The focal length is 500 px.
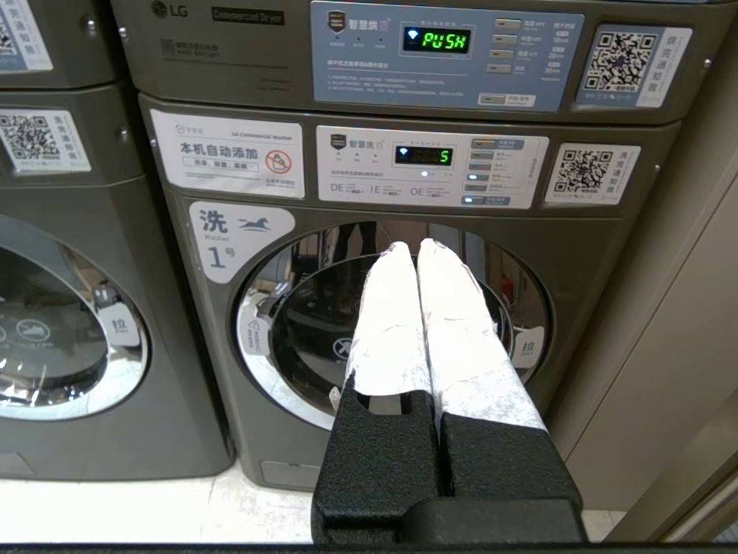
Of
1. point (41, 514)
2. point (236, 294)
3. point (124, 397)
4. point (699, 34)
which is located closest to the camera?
point (699, 34)

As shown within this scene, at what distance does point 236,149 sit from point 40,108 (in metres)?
0.245

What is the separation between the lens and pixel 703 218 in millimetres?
668

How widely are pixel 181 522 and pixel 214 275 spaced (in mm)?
745

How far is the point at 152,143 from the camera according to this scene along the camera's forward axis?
65.1 cm

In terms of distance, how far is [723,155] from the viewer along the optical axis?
61.6 cm

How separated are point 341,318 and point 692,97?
56.7 cm

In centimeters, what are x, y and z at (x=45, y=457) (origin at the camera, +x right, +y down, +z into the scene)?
(-74.4, 41.5, 114.9)

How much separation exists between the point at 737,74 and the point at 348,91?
458mm

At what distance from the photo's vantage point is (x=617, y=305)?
835mm

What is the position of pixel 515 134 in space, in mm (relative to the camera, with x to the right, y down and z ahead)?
(174, -170, 591)

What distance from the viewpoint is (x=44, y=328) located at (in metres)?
0.879

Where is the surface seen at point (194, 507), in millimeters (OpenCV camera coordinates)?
(-422, 556, 1207)

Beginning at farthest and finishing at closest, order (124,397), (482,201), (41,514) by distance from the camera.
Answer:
(41,514) → (124,397) → (482,201)

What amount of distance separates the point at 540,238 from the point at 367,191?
259 millimetres

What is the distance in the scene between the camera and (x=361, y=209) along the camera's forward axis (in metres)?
0.668

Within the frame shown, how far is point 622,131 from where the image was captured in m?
0.593

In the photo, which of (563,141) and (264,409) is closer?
(563,141)

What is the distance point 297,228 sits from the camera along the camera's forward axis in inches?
27.43

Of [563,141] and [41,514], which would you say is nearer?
[563,141]

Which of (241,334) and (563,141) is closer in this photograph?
(563,141)

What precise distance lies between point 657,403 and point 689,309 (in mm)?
255

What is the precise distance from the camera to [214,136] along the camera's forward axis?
2.007 ft
